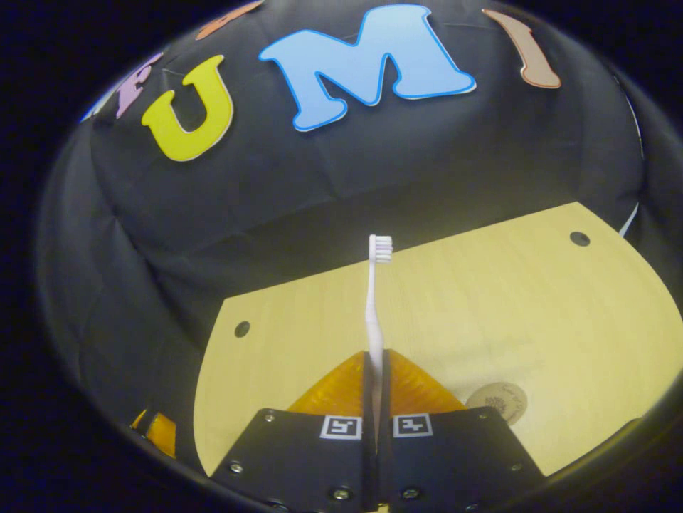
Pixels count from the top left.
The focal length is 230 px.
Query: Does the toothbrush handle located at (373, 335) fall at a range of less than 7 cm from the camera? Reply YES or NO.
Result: NO
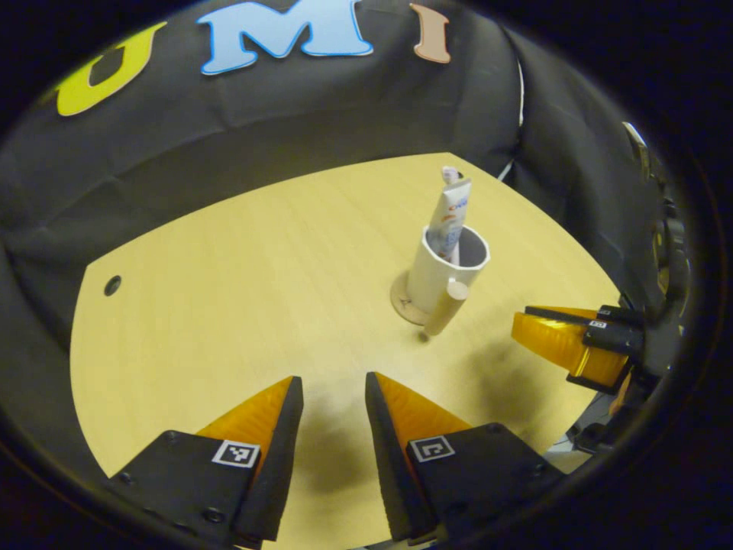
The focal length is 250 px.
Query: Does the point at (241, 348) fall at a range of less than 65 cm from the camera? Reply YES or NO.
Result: YES
